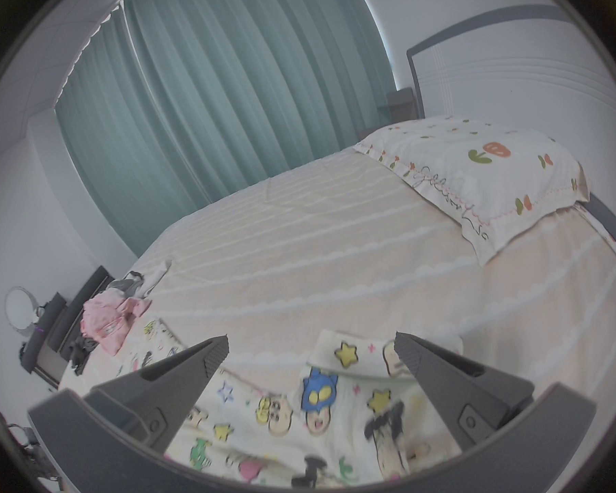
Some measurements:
For this image, is the camera closer to the surface at (284,181) or not, when compared with the surface at (251,409)? Return a boolean.
false

Give me the depth of the surface at (415,302).
17.3 cm

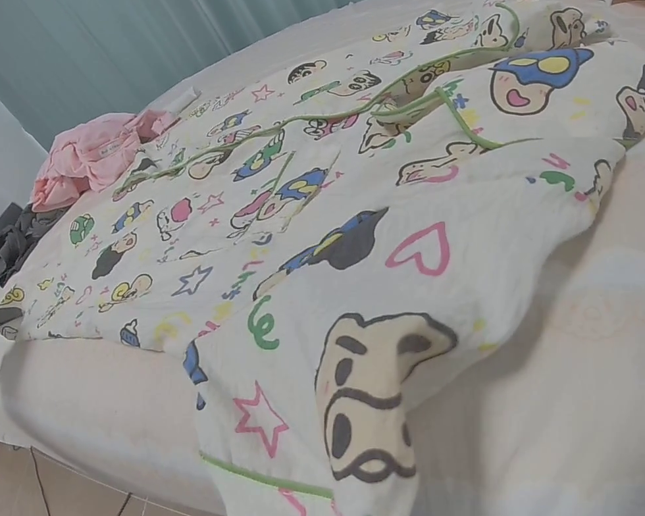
For this image, is the camera closer to the surface at (461,79) or not, when compared with the surface at (211,374)? Return a boolean.
false

Give me the depth of the surface at (146,299).
19.2 cm

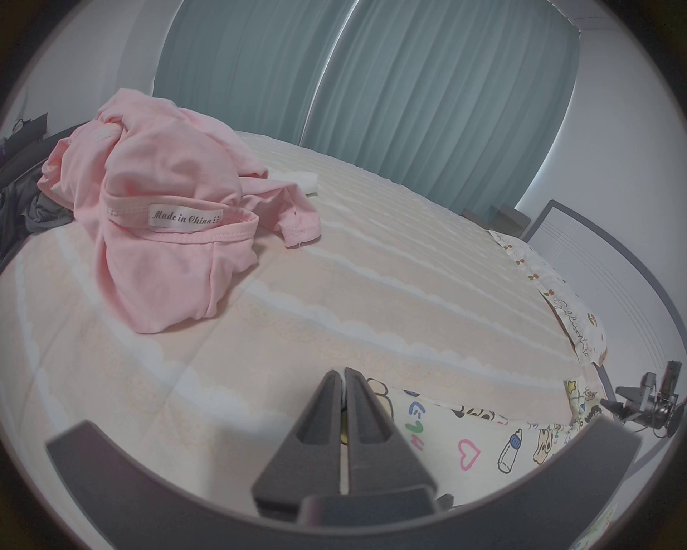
For this image, is the camera closer to the surface at (484,332) or not, when compared with the surface at (212,305)? Return a boolean.
false

Give me the depth of the surface at (426,127).
90.9 cm

